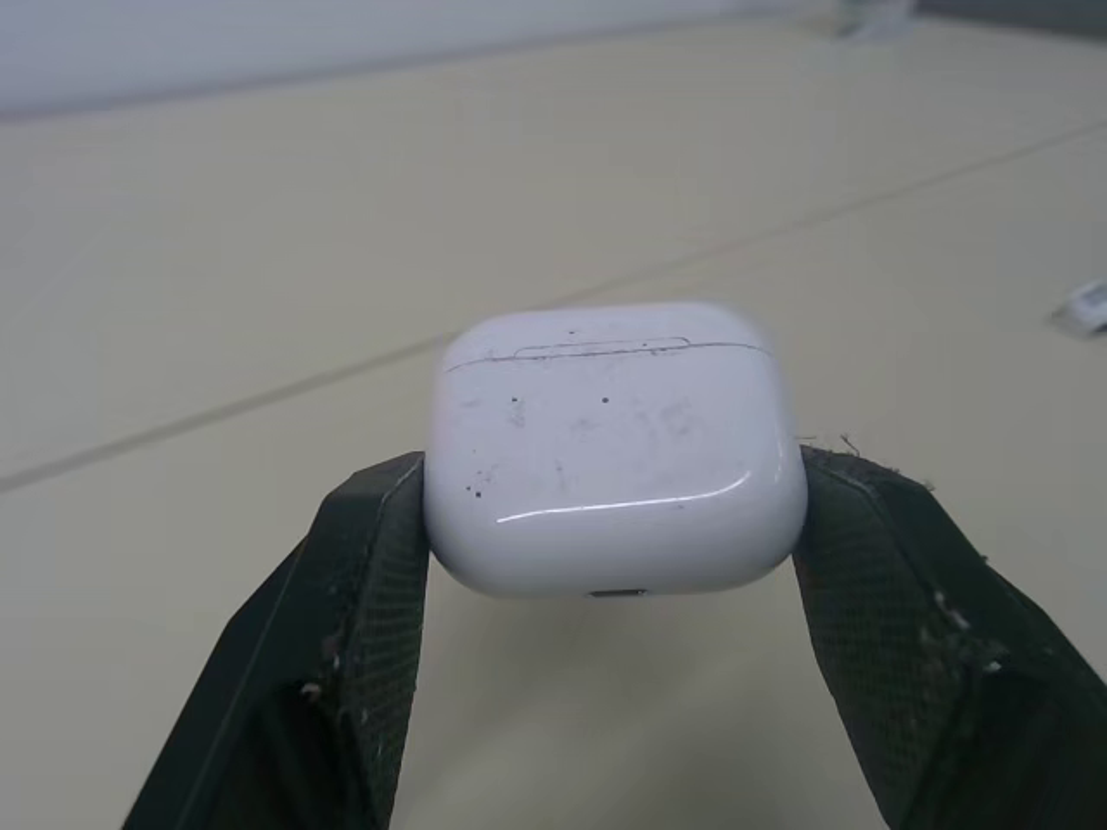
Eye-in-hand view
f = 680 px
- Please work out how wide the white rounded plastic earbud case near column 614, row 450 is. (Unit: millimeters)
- 48 millimeters
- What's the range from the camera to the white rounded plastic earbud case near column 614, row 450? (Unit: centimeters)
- 8.5 centimeters
